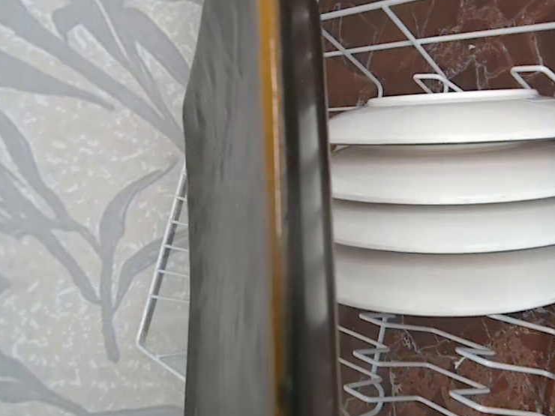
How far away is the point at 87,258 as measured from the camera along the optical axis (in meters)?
0.546

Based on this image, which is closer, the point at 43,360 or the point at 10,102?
the point at 10,102

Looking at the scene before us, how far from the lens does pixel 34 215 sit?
511mm

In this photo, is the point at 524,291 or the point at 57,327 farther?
the point at 57,327

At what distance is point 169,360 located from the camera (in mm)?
611

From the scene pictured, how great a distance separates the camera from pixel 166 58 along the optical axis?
578 millimetres

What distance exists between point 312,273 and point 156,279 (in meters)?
0.539

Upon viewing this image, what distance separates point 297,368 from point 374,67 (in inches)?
20.12

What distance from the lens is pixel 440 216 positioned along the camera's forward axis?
0.251m

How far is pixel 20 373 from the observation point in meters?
0.515

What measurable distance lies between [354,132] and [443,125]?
52mm

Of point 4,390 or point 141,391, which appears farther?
point 141,391

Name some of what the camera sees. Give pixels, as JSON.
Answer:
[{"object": "plate", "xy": [238, 190]}]

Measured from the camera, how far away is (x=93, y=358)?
21.92 inches

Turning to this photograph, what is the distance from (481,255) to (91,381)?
0.453 meters

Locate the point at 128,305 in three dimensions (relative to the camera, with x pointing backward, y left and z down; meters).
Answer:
(-0.576, 0.159, 0.097)

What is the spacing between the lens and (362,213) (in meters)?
0.273

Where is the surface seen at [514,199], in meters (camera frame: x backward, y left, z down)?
(-0.247, -0.121, -0.005)
